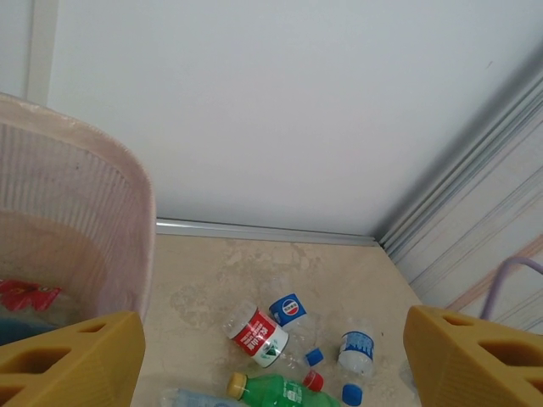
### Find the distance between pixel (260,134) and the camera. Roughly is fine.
67 cm.

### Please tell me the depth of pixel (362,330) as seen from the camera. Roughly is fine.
67 cm.

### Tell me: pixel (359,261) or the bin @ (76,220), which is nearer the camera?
The bin @ (76,220).

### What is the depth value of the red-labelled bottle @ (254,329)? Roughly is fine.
48 cm.

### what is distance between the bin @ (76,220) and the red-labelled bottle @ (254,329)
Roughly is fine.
29 cm.

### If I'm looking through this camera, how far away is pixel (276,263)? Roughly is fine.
71 cm.

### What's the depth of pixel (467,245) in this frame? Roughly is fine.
85 cm.

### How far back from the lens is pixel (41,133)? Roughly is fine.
25 cm.

